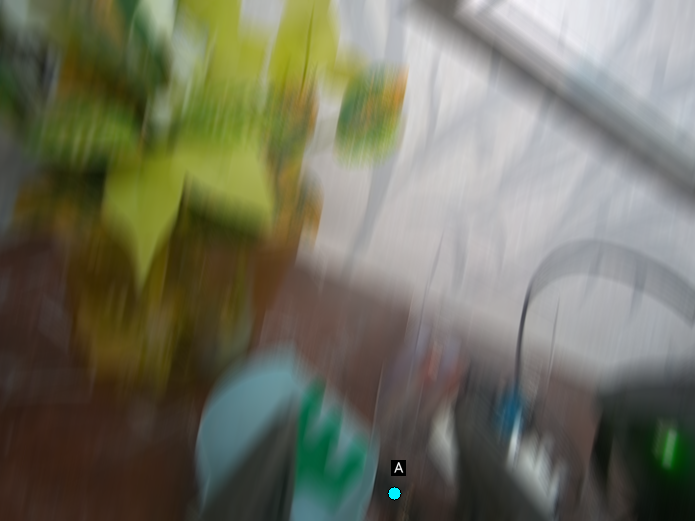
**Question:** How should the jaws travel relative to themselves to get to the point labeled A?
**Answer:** Right: 1.8 centimetres, then down: 19.6 centimetres, then forward: 7.8 centimetres.

